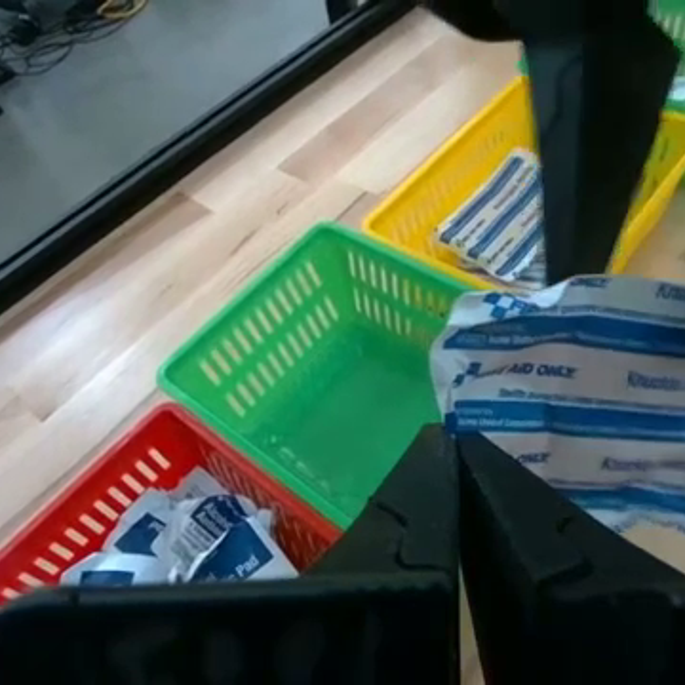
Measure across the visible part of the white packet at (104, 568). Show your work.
True size ≈ 3.4 cm
Edges: (71, 568), (166, 568)
Size in pixels = 166 - 71 = 95 px
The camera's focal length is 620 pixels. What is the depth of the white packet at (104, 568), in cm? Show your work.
Distance from the camera = focal length * true size / size in pixels = 620 * 3.4 / 95 = 22.2 cm
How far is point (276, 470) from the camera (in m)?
0.23
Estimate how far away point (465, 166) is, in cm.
34.0
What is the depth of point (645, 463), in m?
0.12
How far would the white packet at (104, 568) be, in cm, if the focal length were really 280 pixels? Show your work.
Distance from the camera = focal length * true size / size in pixels = 280 * 3.4 / 95 = 10.0 cm
